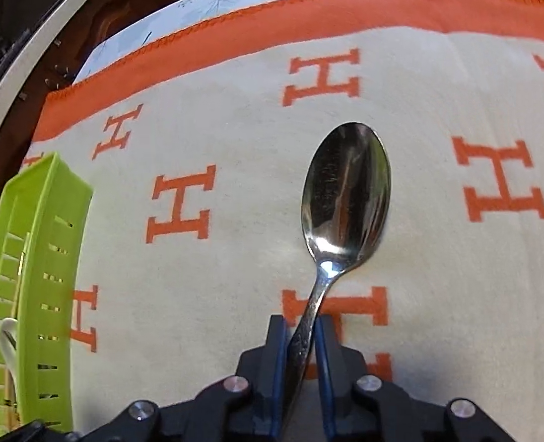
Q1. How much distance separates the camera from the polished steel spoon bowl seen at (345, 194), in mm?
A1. 124

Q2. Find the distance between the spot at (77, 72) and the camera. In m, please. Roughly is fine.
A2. 0.45

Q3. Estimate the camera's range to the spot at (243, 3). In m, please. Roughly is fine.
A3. 0.26

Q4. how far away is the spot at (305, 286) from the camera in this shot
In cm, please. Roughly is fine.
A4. 13

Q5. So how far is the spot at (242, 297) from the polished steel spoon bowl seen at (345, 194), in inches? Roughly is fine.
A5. 3

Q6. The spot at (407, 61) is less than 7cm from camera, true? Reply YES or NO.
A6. NO

